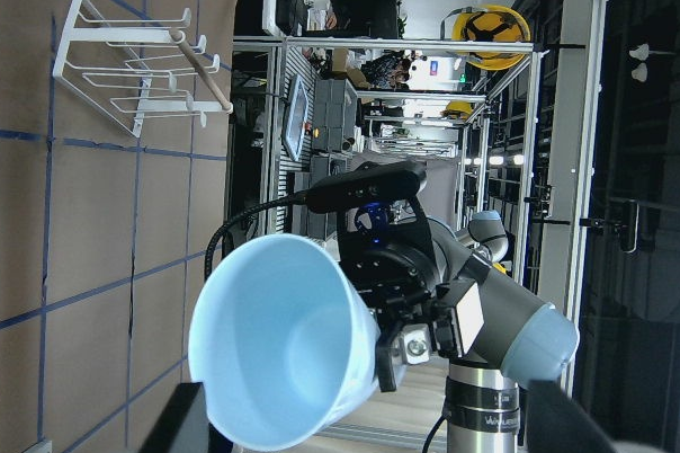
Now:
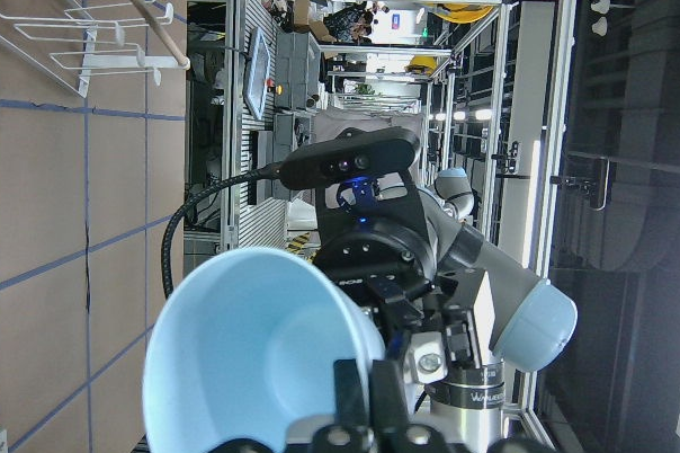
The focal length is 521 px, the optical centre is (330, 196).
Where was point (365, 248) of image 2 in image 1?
[376, 263]
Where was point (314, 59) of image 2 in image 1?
[351, 104]
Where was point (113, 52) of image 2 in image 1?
[165, 97]
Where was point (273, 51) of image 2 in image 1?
[311, 96]
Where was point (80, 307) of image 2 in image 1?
[123, 331]
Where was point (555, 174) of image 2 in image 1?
[585, 216]
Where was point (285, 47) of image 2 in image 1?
[323, 93]
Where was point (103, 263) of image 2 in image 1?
[146, 290]
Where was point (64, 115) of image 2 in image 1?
[119, 153]
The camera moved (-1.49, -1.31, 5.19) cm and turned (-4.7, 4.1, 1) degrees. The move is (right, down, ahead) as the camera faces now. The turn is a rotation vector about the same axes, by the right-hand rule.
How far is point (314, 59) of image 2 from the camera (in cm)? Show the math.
In image 1: (351, 104)
Lens distortion: small
With the camera's turn undone = (351, 104) rotated by (4.7, -4.1, -1) degrees = (312, 59)
Parallax in x = 312 - 314 = -2 px, too small to triangulate
Estimated depth ~ 258.8 cm
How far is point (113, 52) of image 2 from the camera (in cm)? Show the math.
In image 1: (165, 97)
Lens distortion: small
With the camera's turn undone = (165, 97) rotated by (4.7, -4.1, -1) degrees = (117, 52)
Parallax in x = 117 - 113 = 4 px, too small to triangulate
Estimated depth ~ 90.2 cm
